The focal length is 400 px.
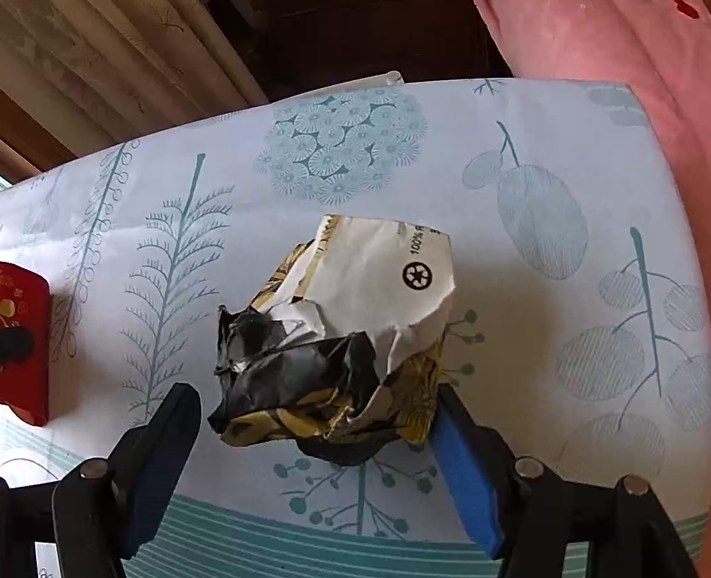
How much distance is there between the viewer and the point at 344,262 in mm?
107

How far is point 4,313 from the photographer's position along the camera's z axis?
0.164 meters

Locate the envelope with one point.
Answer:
(29, 385)

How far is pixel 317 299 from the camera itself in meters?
0.103

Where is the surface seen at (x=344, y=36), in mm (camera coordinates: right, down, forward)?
(-10, -522, 709)

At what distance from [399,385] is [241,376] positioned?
0.041 metres

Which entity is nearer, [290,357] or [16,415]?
[290,357]

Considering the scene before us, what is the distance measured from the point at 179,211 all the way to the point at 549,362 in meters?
0.190

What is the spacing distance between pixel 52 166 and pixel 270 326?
78.7 centimetres

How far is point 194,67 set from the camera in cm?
69.8

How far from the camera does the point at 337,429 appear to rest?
0.093m

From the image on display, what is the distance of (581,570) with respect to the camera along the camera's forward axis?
95 mm

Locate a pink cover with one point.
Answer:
(679, 88)

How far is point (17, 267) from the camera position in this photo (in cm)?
18.4

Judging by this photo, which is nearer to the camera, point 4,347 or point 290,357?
point 290,357

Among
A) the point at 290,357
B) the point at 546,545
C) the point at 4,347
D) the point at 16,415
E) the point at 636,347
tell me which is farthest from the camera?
the point at 16,415

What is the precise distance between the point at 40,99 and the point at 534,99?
2.685ft

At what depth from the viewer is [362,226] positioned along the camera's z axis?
0.369 ft

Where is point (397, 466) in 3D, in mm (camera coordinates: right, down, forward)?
(15, 61, 127)
